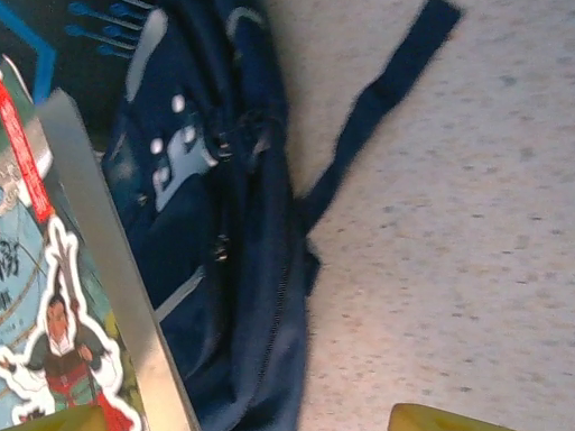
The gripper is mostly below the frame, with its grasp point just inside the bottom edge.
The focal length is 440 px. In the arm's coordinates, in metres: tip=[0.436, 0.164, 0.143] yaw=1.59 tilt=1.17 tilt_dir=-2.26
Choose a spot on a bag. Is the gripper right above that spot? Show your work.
Bag: pixel (226, 248)
Going straight down, the gripper lands at: (568, 391)
Error right in the picture ≈ -0.166 m
Error up in the picture ≈ 0.080 m
Picture right, in the arm's axes = (cos(yaw), sin(yaw)) = (cos(1.59), sin(1.59)) = (-0.019, 1.000)
Picture up, in the arm's axes = (-sin(yaw), cos(yaw)) = (-1.000, -0.019)
Move = error right × picture right + error up × picture up = -0.166 × (-0.019, 1.000) + 0.080 × (-1.000, -0.019) = (-0.077, -0.168) m
Goal = tip + move = (0.436, 0.164) + (-0.077, -0.168) = (0.359, -0.004) m
Length of the move = √((-0.077)² + (-0.168)²) = 0.185 m
Lined up (within 0.02 m)? 0.185 ≥ 0.02, so no
